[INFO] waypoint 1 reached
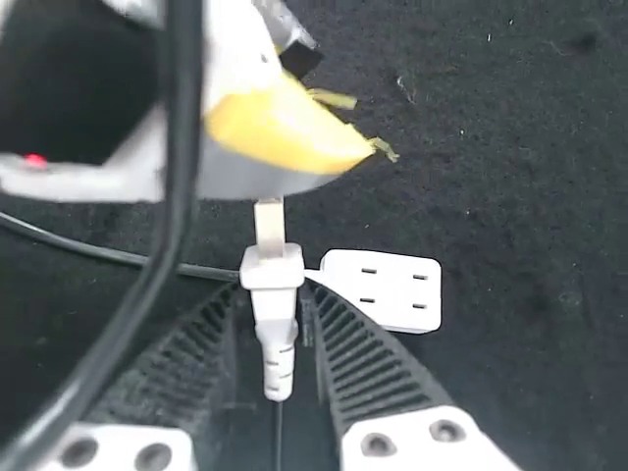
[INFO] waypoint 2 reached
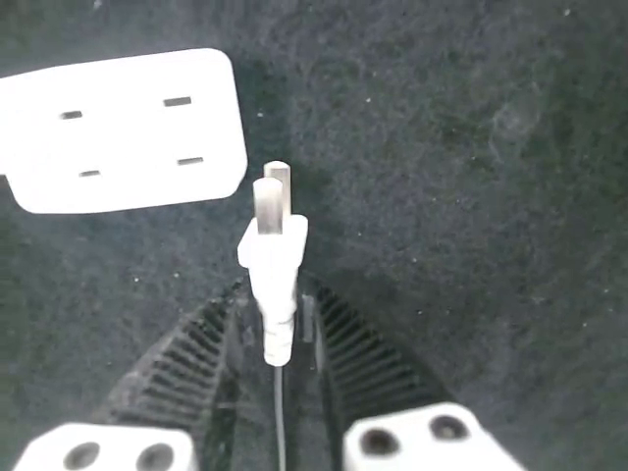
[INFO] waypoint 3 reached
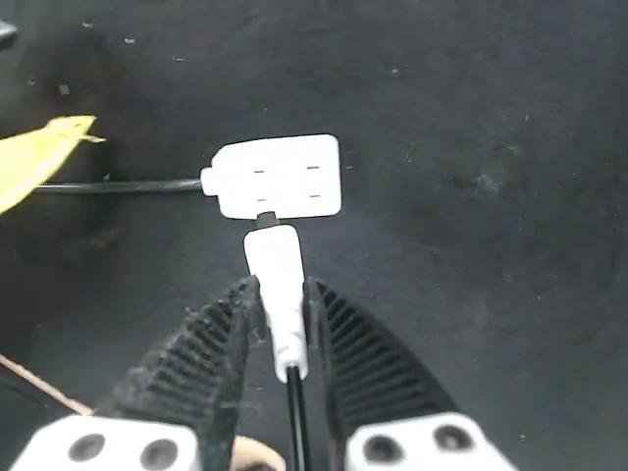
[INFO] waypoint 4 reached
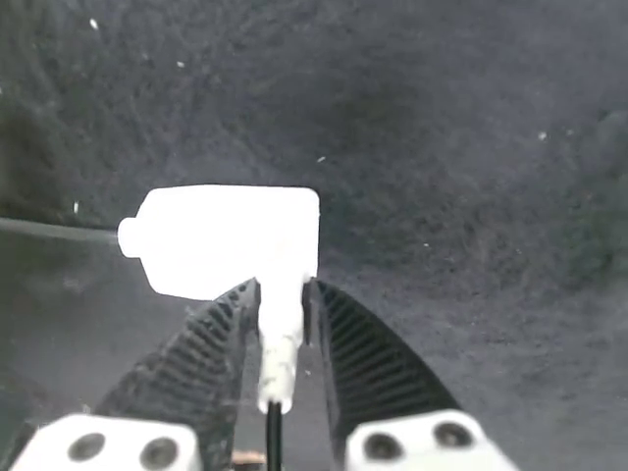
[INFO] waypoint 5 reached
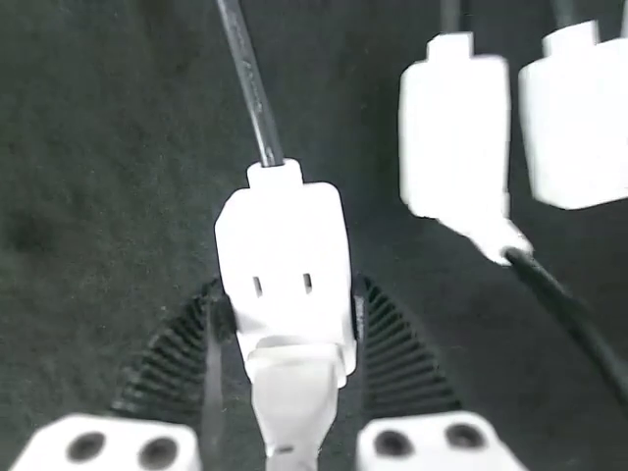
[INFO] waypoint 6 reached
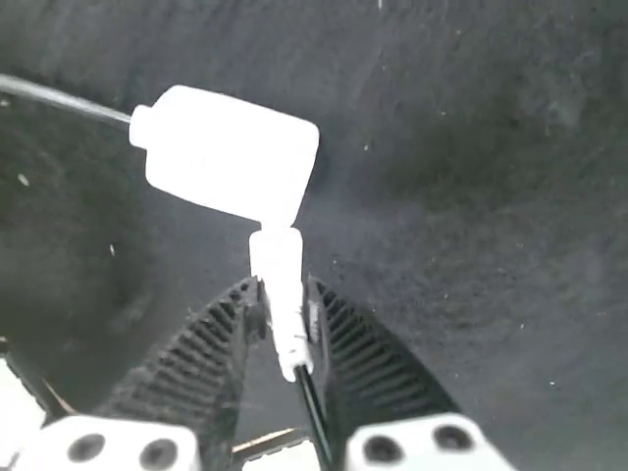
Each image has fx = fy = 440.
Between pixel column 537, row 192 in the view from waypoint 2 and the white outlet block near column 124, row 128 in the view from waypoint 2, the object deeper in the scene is pixel column 537, row 192 in the view from waypoint 2.
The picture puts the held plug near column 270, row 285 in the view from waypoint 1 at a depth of 11.3 cm.
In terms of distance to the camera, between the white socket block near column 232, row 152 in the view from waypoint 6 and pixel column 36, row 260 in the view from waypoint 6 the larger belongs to pixel column 36, row 260 in the view from waypoint 6.
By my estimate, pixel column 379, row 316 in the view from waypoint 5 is 10.9 cm from the camera.
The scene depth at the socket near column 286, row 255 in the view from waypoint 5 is 11.6 cm.
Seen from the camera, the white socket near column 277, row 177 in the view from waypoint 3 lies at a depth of 17.5 cm.
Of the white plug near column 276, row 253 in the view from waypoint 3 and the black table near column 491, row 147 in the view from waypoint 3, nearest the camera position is the white plug.
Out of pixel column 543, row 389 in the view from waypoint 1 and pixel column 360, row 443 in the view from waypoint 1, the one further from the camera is pixel column 543, row 389 in the view from waypoint 1.
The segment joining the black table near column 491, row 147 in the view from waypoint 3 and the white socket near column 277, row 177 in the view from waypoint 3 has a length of 9.0 cm.
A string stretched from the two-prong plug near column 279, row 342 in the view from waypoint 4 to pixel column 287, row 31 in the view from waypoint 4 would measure 7.4 cm.
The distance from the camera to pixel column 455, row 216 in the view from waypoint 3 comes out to 19.9 cm.
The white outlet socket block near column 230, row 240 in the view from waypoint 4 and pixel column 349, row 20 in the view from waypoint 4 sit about 7.1 cm from each other.
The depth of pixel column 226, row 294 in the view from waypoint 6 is 11.9 cm.
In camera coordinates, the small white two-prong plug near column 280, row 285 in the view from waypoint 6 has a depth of 12.7 cm.
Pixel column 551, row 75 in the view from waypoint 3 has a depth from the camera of 17.3 cm.
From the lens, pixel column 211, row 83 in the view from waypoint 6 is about 13.6 cm away.
